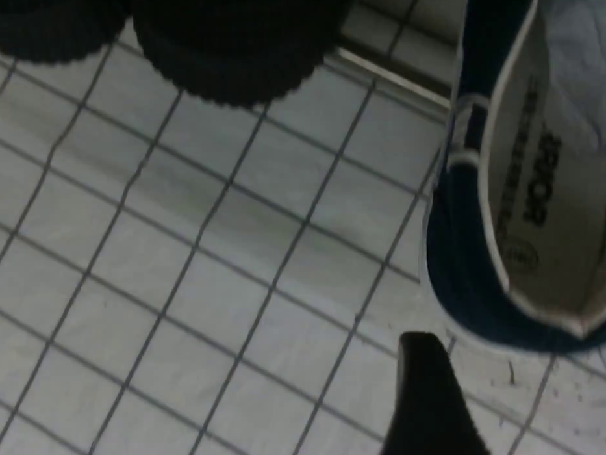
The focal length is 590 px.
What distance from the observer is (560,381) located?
297 millimetres

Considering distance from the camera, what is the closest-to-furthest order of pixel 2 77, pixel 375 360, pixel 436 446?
pixel 436 446
pixel 375 360
pixel 2 77

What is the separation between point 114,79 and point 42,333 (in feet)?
0.492

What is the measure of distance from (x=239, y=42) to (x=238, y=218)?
0.122 meters

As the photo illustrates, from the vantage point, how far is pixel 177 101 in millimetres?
339

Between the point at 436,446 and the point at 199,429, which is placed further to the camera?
the point at 199,429

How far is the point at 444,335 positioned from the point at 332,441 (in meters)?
0.080

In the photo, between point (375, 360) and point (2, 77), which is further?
point (2, 77)

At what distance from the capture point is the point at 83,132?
34.2cm

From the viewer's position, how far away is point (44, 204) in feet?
1.108

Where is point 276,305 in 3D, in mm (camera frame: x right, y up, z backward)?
(-14, -42, -317)

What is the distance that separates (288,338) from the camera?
0.314 meters

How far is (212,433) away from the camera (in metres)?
0.311

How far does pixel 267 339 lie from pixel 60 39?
0.175 metres

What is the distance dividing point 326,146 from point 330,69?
4.4cm

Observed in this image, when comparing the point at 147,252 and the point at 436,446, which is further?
the point at 147,252

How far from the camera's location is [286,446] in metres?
0.306

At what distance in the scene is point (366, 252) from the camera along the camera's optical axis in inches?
12.46

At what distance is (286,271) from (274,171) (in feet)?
0.184

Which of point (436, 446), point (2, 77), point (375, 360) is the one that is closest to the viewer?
point (436, 446)

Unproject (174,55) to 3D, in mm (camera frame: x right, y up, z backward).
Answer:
(-51, 68, -234)

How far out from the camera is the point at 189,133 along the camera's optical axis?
336 millimetres

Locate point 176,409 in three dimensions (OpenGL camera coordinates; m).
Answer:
(-0.068, -0.098, -0.315)
